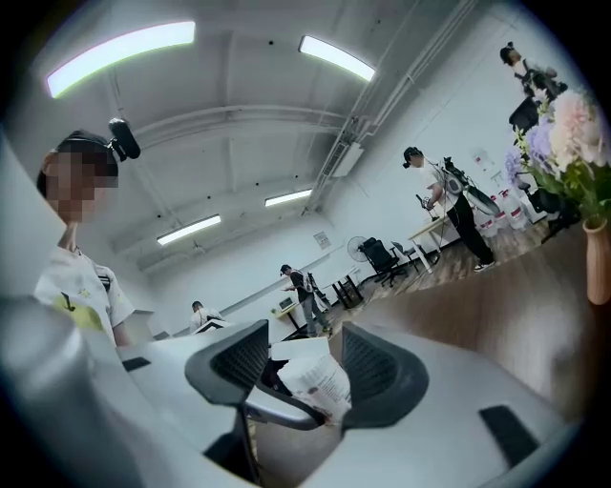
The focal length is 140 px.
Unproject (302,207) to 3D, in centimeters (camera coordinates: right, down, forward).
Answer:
(-10.8, -130.9, 433.5)

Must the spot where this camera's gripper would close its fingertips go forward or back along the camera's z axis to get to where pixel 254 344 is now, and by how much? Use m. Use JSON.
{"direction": "back", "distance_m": 0.020}

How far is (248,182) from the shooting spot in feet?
8.959

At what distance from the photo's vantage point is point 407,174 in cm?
232.7

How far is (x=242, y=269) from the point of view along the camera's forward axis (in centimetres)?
345.2

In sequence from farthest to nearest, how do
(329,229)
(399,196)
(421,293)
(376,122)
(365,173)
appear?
(329,229), (365,173), (399,196), (376,122), (421,293)

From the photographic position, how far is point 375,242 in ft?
10.323

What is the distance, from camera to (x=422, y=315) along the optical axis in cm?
38.0

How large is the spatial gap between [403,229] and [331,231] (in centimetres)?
227.7

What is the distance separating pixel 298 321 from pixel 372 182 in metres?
3.759

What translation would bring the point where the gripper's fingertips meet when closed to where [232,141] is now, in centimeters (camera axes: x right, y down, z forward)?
(-113.5, -174.7, 169.5)

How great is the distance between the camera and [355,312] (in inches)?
107.30

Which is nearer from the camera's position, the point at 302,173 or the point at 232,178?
the point at 232,178

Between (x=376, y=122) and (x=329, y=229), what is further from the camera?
(x=329, y=229)

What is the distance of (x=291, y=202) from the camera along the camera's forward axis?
13.228 feet

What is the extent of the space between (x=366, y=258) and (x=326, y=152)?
2.952 metres

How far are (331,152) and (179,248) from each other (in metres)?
4.070

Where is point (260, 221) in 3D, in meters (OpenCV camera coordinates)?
(-1.211, -0.751, 3.707)

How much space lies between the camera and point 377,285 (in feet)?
10.712

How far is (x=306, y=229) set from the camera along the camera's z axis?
14.565 ft

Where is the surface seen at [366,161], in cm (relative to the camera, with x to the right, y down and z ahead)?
(140.7, -206.0, 291.6)

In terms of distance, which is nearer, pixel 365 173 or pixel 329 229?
pixel 365 173

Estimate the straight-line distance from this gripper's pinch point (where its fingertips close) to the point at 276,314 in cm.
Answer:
350.2

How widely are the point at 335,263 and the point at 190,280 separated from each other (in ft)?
13.120

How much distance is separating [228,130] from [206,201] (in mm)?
1465

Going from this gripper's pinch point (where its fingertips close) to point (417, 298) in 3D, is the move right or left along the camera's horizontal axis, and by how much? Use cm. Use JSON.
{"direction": "right", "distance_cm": 46.7}

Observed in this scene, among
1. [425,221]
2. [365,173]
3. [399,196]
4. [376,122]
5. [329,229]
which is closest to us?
[376,122]
